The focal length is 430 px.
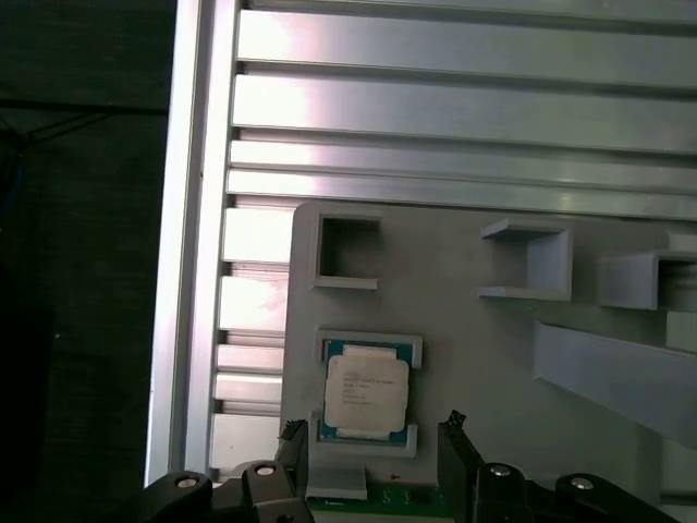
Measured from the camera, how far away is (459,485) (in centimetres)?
11.3

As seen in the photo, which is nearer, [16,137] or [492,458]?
[492,458]

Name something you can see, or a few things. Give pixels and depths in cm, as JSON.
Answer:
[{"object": "cpu", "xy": [367, 396], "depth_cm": 22.7}]

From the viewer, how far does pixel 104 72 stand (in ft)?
3.678

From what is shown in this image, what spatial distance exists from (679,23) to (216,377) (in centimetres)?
34.7

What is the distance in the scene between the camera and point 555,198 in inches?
9.98

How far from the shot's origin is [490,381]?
243 mm

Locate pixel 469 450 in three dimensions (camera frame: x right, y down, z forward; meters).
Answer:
(0.034, 0.051, 0.119)

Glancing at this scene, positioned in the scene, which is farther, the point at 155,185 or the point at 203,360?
the point at 155,185

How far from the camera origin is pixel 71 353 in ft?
3.581

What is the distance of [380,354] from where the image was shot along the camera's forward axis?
0.230 metres

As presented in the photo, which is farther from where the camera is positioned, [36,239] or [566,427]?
[36,239]

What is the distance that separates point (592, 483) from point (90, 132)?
4.304ft

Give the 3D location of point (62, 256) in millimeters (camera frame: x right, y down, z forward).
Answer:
(-736, -28, 1105)

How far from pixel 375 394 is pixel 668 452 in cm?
17.9

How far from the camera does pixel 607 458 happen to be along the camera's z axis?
24.4 centimetres

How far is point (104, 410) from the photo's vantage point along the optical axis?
1084 mm

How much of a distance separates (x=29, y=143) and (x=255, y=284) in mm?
1061
